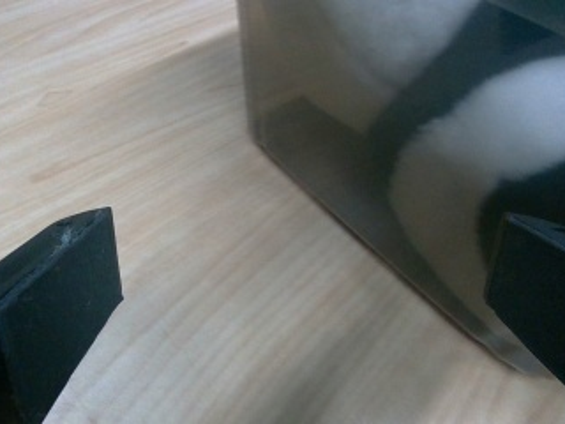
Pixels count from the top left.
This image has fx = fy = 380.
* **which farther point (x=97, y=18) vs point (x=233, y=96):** Point (x=97, y=18)
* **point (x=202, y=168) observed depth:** 207mm
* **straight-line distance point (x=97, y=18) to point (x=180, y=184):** 190mm
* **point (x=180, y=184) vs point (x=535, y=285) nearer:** Point (x=535, y=285)
